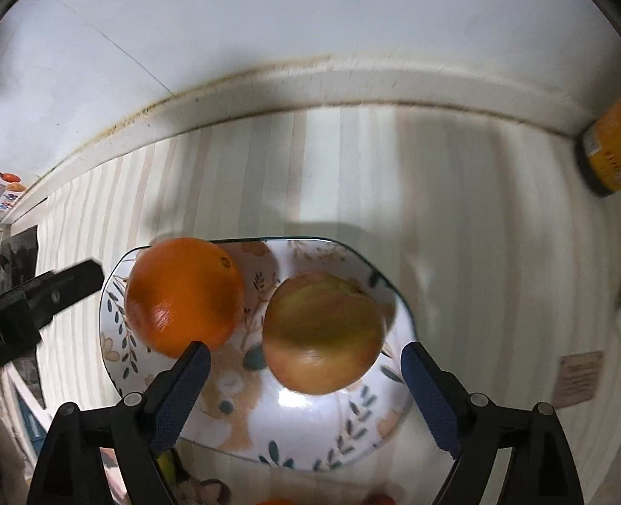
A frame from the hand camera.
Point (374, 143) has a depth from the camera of 7 inches.
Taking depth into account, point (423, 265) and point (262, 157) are 6 inches apart.
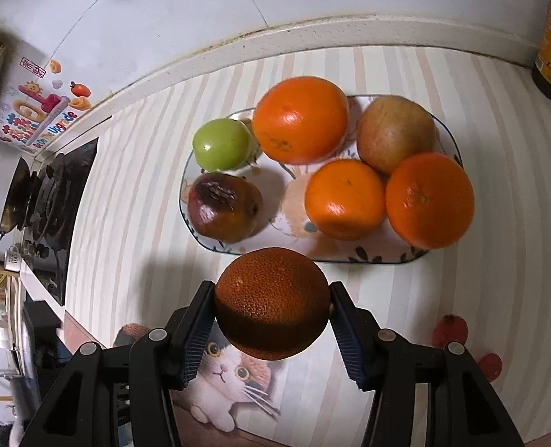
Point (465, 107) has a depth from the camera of 8 inches.
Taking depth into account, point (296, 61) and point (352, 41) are 3 inches apart.
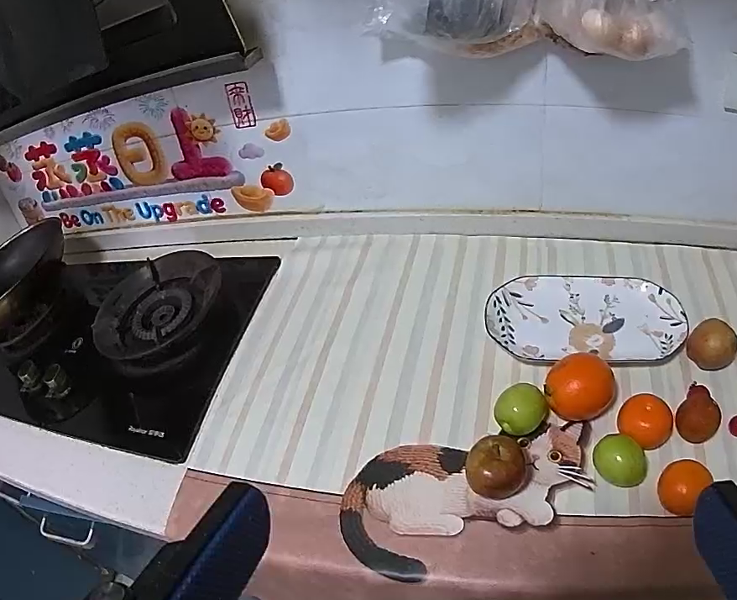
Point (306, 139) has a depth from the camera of 32 inches.
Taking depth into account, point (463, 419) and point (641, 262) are 16 inches apart.
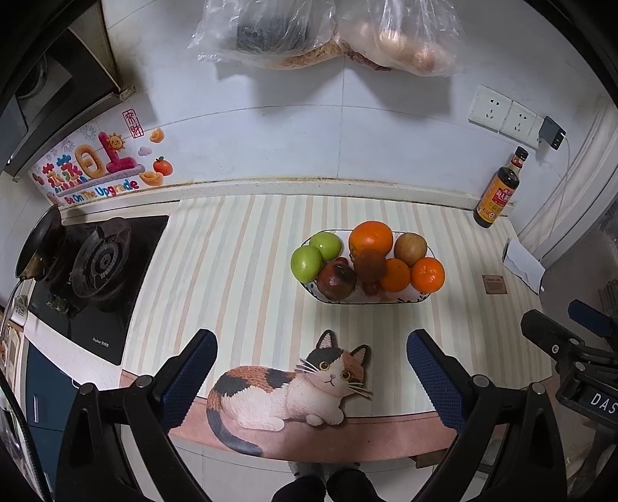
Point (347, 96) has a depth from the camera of 14 inches.
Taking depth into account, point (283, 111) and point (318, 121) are 3 inches apart.
